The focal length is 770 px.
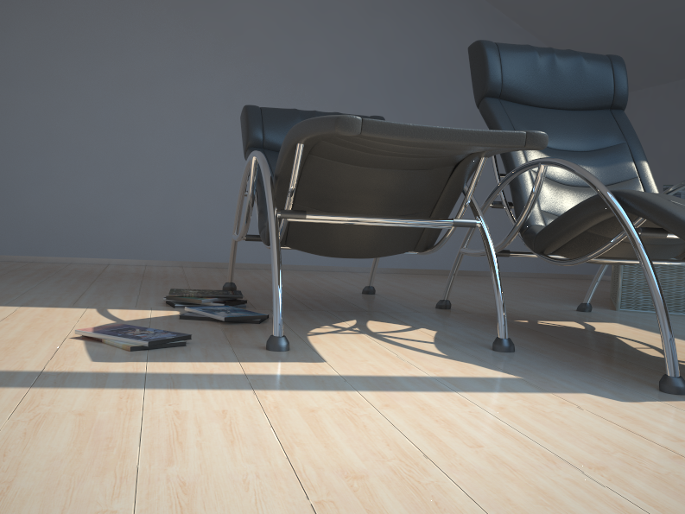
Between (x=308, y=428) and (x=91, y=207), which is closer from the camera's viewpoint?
(x=308, y=428)

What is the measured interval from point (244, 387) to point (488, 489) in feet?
2.58

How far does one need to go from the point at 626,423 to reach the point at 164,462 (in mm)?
1000

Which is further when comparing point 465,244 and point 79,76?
point 79,76

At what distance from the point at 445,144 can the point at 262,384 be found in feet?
2.70

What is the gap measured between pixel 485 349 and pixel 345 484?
143cm

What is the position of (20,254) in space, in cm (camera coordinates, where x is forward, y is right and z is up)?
(525, -219, 2)

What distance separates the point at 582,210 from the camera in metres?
2.55

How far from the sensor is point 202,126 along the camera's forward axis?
17.9 feet

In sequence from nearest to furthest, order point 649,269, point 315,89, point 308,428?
point 308,428
point 649,269
point 315,89

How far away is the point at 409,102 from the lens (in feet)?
19.1

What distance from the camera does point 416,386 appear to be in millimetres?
1943

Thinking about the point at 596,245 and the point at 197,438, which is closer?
the point at 197,438

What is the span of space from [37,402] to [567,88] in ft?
8.92

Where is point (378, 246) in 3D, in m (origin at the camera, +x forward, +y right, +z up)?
(3.06, 0.15, 0.04)

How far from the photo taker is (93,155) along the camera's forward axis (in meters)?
5.31

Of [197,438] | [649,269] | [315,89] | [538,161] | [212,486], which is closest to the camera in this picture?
[212,486]

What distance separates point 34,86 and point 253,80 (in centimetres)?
147

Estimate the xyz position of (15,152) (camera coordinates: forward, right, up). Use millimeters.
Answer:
(5197, -2202, 703)

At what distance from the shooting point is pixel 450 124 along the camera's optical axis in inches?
232

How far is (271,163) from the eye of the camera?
356 cm

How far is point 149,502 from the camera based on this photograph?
3.62 ft

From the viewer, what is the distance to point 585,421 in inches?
65.9
